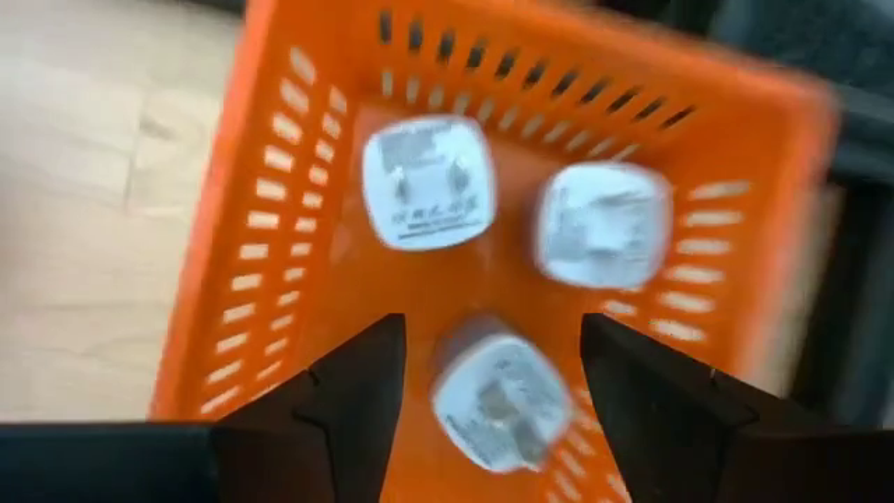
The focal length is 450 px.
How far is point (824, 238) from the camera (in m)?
0.150
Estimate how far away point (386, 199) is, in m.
0.105
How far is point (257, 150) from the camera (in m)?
0.091
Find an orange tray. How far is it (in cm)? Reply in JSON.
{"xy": [581, 85], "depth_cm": 10.2}
